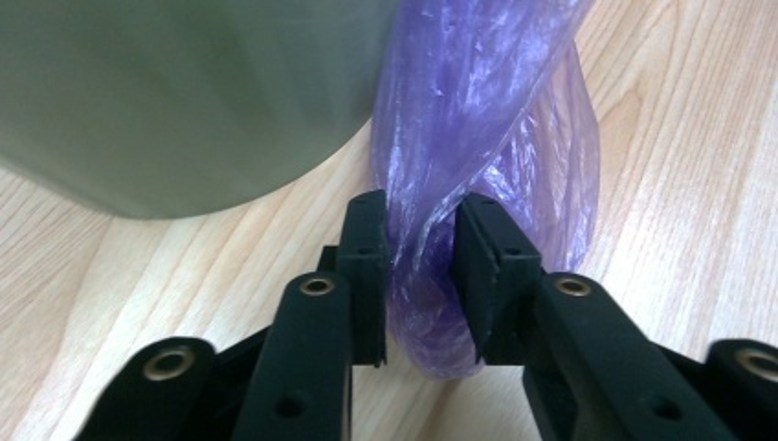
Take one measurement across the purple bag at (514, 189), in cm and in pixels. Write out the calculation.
Actual span ~ 6.2 cm
Endpoints: (384, 189), (597, 189)
Apparent span = 597 - 384 = 213 px
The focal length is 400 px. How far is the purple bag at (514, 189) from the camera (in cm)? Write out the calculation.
Distance from the camera = focal length * actual span / apparent span = 400 * 6.2 / 213 = 11.6 cm
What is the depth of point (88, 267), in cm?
13.0
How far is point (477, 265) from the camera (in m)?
0.083
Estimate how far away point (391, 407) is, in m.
0.105
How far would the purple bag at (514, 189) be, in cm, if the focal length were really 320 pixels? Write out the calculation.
Distance from the camera = focal length * actual span / apparent span = 320 * 6.2 / 213 = 9.3 cm
